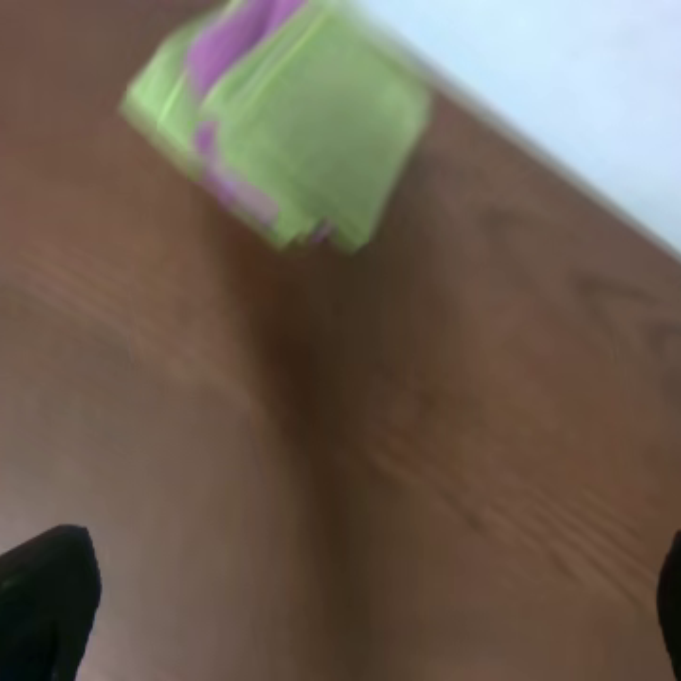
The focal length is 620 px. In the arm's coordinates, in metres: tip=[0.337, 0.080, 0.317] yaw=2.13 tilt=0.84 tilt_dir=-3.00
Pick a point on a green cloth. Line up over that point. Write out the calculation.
Green cloth: pixel (288, 120)
Where the gripper would land: (147, 531)
Error right in the image ≈ 0.051 m
Error up in the image ≈ 0.261 m
Image right, in the arm's axes = (cos(yaw), sin(yaw)) = (cos(2.13), sin(2.13)) = (-0.531, 0.848)
Image up, in the arm's axes = (-sin(yaw), cos(yaw)) = (-0.848, -0.531)
Move = error right * image right + error up * image up = 0.051 * (-0.531, 0.848) + 0.261 * (-0.848, -0.531) = (-0.248, -0.095) m
Goal = tip + move = (0.337, 0.080) + (-0.248, -0.095) = (0.089, -0.015) m
Distance to move = sqrt((-0.248)^2 + (-0.095)^2) = 0.266 m
Lined up before the move (within 0.02 m)? 0.266 >= 0.02, so no
